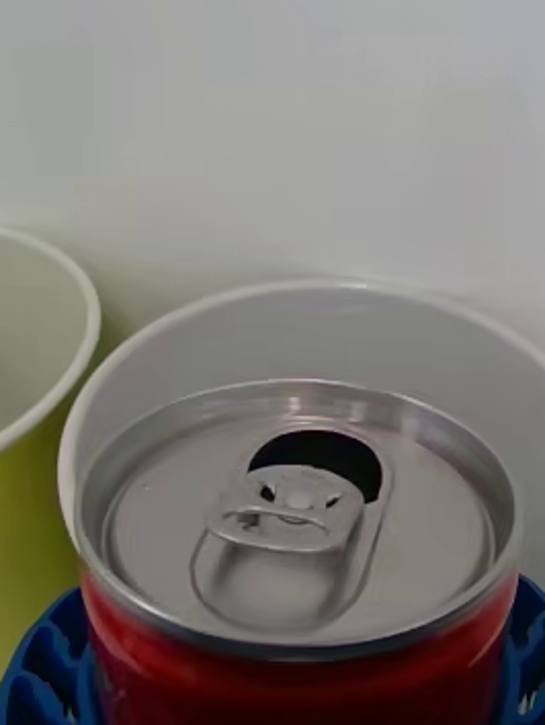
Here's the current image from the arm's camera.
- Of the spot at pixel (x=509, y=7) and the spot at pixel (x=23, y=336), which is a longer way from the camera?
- The spot at pixel (x=23, y=336).
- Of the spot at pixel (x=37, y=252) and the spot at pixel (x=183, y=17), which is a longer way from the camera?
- The spot at pixel (x=37, y=252).
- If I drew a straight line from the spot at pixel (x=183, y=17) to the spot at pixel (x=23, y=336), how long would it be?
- 7.4 inches.
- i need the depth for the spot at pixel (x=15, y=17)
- 13.9 inches.
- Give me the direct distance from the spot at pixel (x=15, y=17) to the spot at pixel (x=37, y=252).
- 4.5 inches.
